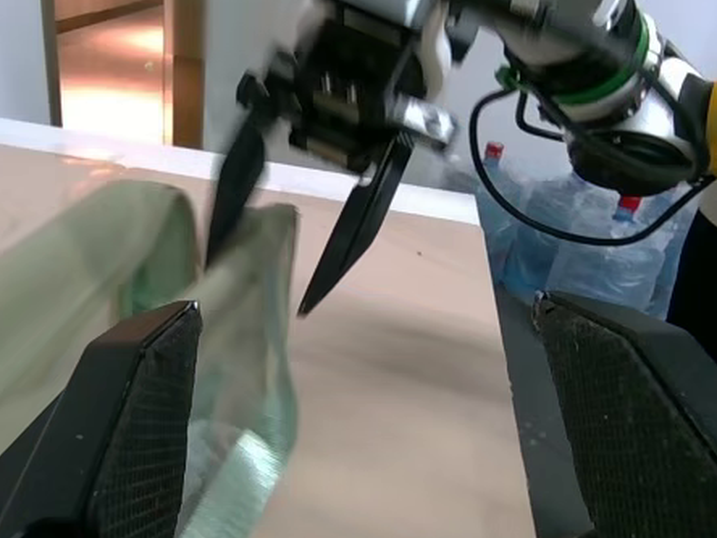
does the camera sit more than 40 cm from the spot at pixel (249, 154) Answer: no
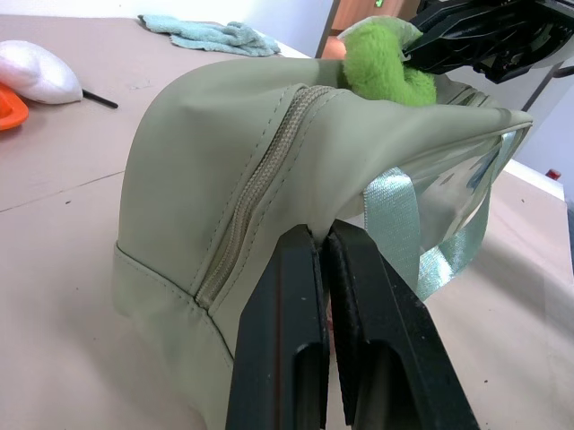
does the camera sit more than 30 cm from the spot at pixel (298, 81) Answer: no
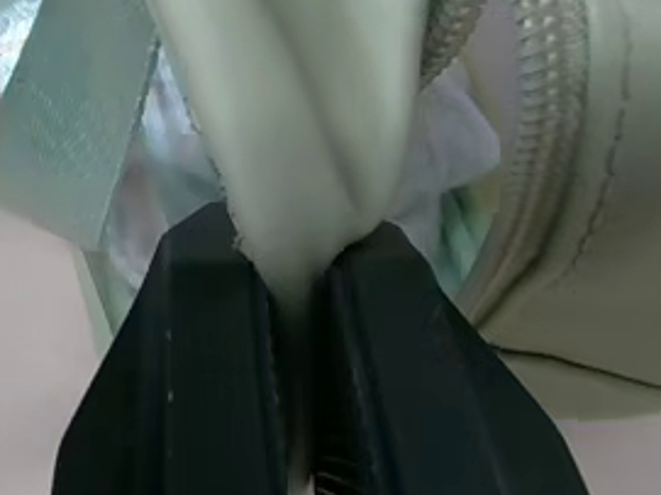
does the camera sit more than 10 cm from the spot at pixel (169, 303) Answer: no
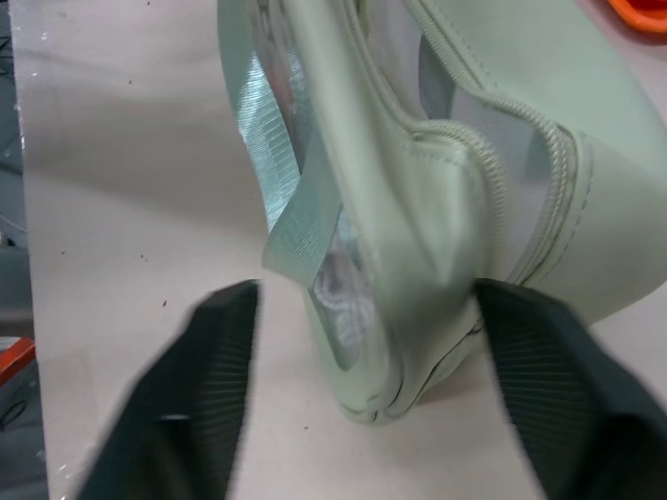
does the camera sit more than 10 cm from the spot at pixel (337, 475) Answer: yes
